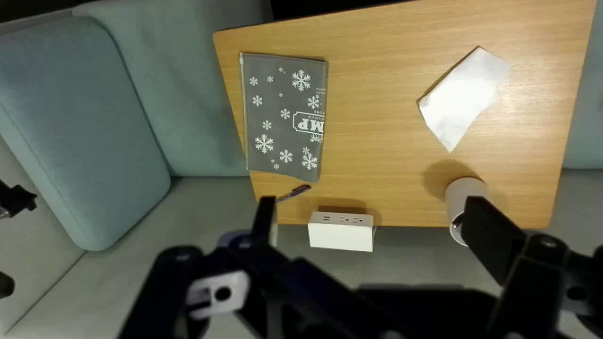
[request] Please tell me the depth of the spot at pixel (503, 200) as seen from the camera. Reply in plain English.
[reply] From the viewpoint of this photo, the spot at pixel (503, 200) is 73.2 cm away.
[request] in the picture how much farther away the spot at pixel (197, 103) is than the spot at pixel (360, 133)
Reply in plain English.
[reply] Subtracting the depth of the spot at pixel (360, 133) from that of the spot at pixel (197, 103) gives 32.3 cm.
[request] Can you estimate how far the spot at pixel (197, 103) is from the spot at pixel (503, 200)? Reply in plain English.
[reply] The spot at pixel (503, 200) and the spot at pixel (197, 103) sit about 84.6 cm from each other.
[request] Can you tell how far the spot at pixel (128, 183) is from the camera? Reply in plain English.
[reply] Seen from the camera, the spot at pixel (128, 183) lies at a depth of 100.6 cm.
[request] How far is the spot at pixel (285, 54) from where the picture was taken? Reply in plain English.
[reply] The z-distance from the camera to the spot at pixel (285, 54) is 66.4 cm.
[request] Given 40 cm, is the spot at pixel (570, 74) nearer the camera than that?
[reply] nope
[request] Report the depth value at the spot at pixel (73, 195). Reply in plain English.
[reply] The depth at the spot at pixel (73, 195) is 84.7 cm.
